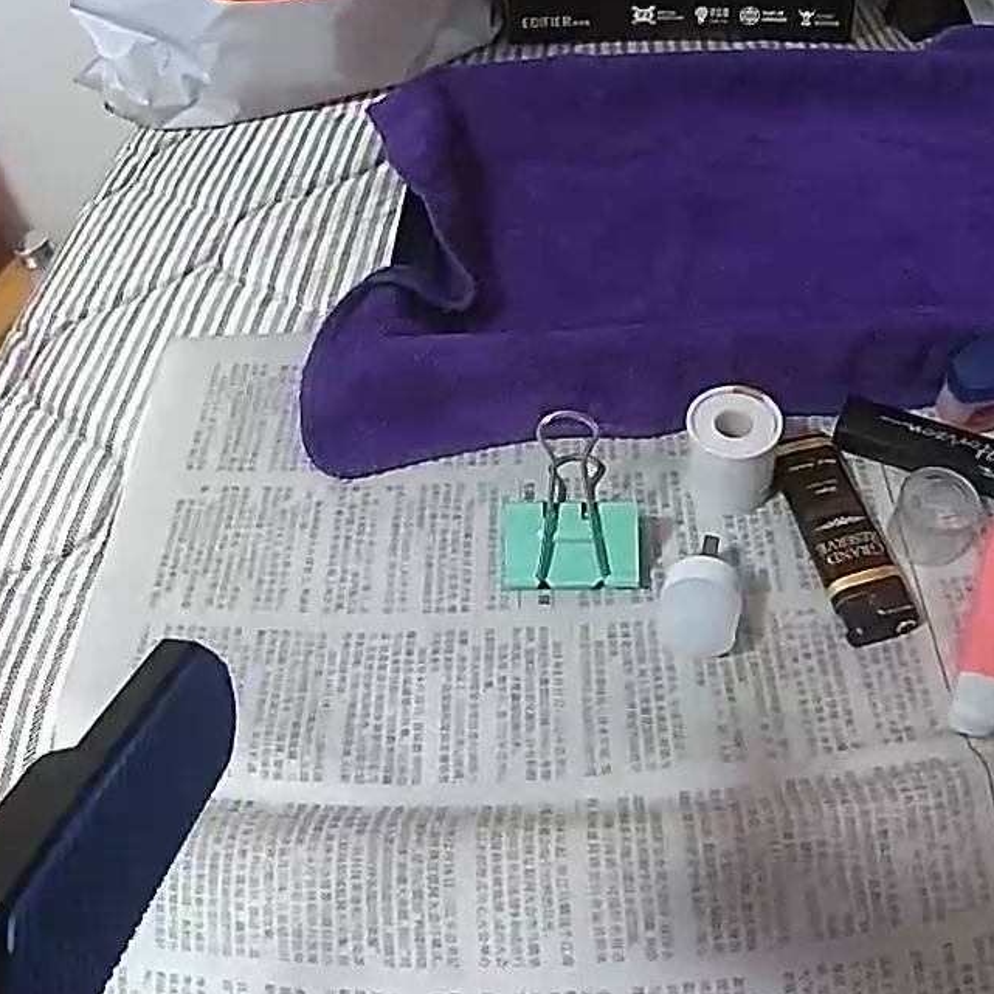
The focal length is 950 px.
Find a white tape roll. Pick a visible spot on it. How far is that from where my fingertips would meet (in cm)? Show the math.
Where the fingertips would meet: pixel (633, 624), depth: about 13.1 cm
White tape roll: pixel (731, 428), depth: about 30.2 cm
Ahead = object depth - fingertip depth = 30.2 - 13.1 = 17.1 cm
Right of the fingertips: about 3.1 cm
Down from the fingertips: about -1.8 cm
Straight-line distance = sqrt(ahead^2 + right^2 + down^2) = sqrt(17.1^2 + 3.1^2 + (-1.8)^2) = 17.5 cm
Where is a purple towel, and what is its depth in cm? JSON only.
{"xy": [619, 233], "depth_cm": 40.2}
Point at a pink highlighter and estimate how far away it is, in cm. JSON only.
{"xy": [990, 639], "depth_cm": 25.1}
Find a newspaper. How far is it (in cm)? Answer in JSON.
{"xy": [551, 968], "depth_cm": 19.7}
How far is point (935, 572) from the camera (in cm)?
28.5
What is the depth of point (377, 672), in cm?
26.3
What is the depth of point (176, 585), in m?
0.280
